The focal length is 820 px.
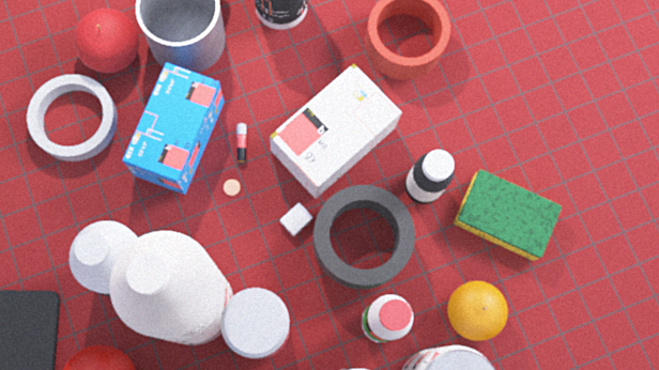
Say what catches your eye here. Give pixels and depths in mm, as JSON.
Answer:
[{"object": "box", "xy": [334, 130], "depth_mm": 894}, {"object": "block", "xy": [296, 219], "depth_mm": 921}]

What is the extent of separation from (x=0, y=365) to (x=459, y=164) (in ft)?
1.826

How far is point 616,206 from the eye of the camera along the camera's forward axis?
0.955 m

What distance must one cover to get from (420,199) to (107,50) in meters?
0.389

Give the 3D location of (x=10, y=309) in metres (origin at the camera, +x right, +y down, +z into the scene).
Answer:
(-0.350, 0.136, 0.890)

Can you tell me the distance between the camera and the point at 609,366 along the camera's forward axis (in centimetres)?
91.6

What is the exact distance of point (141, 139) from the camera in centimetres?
87.2

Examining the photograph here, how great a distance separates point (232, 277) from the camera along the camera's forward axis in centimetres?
91.7

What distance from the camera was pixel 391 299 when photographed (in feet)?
2.584

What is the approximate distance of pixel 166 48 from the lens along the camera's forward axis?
0.891 m

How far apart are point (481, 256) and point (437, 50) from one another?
23.9 centimetres

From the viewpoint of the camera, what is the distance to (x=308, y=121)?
2.937ft

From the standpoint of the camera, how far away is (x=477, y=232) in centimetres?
92.8

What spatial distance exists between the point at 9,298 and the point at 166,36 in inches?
13.78

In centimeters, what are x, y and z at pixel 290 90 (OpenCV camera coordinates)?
(-4.6, -11.2, 96.8)
